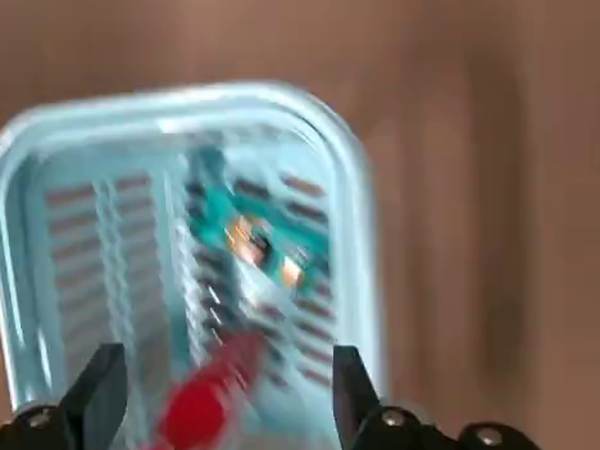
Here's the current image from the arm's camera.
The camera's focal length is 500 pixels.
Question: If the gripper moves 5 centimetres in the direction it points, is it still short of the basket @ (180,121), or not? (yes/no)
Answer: yes

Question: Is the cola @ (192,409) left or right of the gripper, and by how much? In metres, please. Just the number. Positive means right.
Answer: -0.037

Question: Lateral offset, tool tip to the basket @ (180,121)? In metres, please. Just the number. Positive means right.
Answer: -0.033

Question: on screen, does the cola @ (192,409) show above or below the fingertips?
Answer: below

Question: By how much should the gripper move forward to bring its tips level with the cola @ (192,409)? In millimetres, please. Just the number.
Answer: 172

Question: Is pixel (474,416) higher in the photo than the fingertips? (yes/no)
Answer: no

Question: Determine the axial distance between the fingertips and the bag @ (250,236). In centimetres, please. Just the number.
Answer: 29.0

